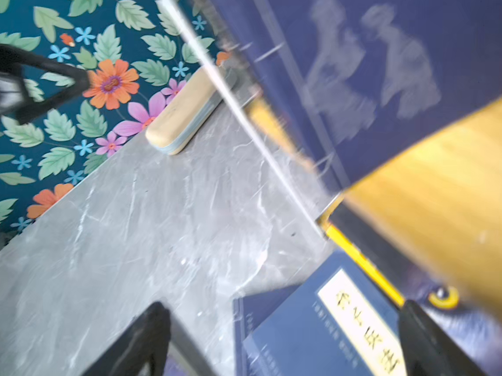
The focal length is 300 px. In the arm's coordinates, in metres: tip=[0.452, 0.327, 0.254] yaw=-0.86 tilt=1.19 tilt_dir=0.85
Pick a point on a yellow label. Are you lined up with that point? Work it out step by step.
Yellow label: at (372, 337)
Spot straight below the gripper: (357, 375)
Gap right in the image ~ 0.019 m
Gap up in the image ~ 0.025 m
Image right, in the arm's axes = (cos(yaw), sin(yaw)) = (cos(-0.86), sin(-0.86)) = (0.652, -0.758)
Image up, in the arm's axes = (-sin(yaw), cos(yaw)) = (0.758, 0.652)
Move = gap right * image right + gap up * image up = 0.019 * (0.652, -0.758) + 0.025 * (0.758, 0.652) = (0.031, 0.002) m
Target = tip + move = (0.452, 0.327) + (0.031, 0.002) = (0.483, 0.329) m
Distance to move = sqrt(0.031**2 + 0.002**2) = 0.031 m
Lined up (within 0.02 m)? 0.031 >= 0.02, so no
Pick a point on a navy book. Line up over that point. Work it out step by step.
Navy book: at (393, 7)
Spot straight below the gripper: (357, 375)
Gap right in the image ~ 0.056 m
Gap up in the image ~ 0.082 m
Image right, in the arm's axes = (cos(yaw), sin(yaw)) = (cos(-0.86), sin(-0.86)) = (0.652, -0.758)
Image up, in the arm's axes = (-sin(yaw), cos(yaw)) = (0.758, 0.652)
Move = gap right * image right + gap up * image up = 0.056 * (0.652, -0.758) + 0.082 * (0.758, 0.652) = (0.099, 0.011) m
Target = tip + move = (0.452, 0.327) + (0.099, 0.011) = (0.551, 0.338) m
Distance to move = sqrt(0.099**2 + 0.011**2) = 0.100 m
Lined up to begin with (within 0.02 m)? 0.100 >= 0.02, so no
